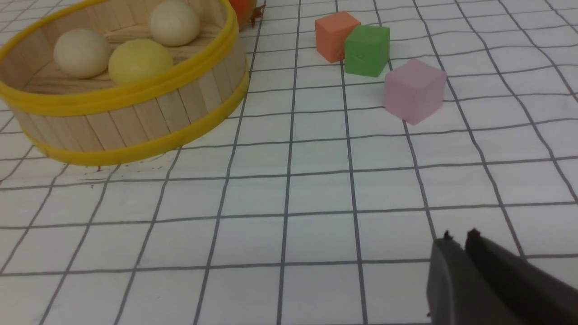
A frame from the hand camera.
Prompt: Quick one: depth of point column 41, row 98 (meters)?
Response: The camera is 0.307 meters from point column 41, row 98.

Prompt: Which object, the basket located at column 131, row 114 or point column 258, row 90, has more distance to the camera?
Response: I'd go with point column 258, row 90.

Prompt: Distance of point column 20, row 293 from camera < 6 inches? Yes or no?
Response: no

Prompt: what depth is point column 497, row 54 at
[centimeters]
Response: About 39.9 centimeters from the camera.

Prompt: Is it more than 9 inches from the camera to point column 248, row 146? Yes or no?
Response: yes

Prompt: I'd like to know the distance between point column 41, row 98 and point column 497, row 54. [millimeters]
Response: roughly 400 millimeters

